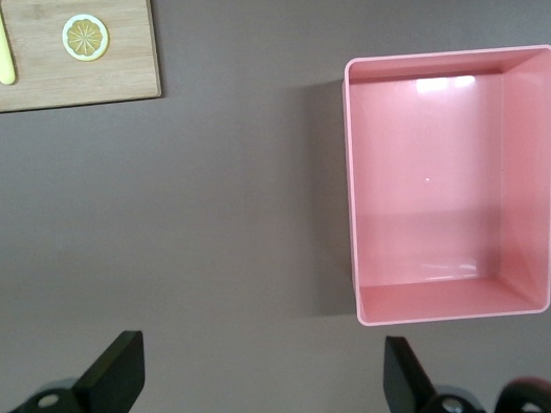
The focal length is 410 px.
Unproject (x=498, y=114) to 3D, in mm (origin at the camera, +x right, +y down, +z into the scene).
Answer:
(310, -128, 545)

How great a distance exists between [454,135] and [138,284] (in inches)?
19.84

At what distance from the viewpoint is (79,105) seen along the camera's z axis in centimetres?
56.5

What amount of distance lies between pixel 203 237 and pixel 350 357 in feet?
0.95

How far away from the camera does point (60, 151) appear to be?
57.9 cm

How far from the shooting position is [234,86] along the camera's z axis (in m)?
0.55

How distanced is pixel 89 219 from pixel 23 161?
121 millimetres

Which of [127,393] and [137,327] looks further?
[137,327]

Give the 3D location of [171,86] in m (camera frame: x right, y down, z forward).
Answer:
(-0.143, -0.165, 0.556)

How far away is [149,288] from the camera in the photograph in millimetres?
613

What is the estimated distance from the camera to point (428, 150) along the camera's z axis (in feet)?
1.83

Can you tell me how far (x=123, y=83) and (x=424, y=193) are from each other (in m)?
0.44

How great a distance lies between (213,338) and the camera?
62.4 centimetres

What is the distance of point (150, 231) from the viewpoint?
0.60 meters

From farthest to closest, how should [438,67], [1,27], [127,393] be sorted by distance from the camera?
1. [1,27]
2. [438,67]
3. [127,393]

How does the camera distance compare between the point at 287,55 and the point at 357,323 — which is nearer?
the point at 287,55

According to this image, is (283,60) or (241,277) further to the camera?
(241,277)

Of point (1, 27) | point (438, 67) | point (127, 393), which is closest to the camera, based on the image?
point (127, 393)

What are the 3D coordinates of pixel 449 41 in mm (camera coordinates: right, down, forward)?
(236, -224, 530)

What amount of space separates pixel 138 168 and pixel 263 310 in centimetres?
27.6

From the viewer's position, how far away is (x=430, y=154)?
21.98 inches

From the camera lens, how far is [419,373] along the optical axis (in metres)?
0.12

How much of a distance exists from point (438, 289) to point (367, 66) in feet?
1.06
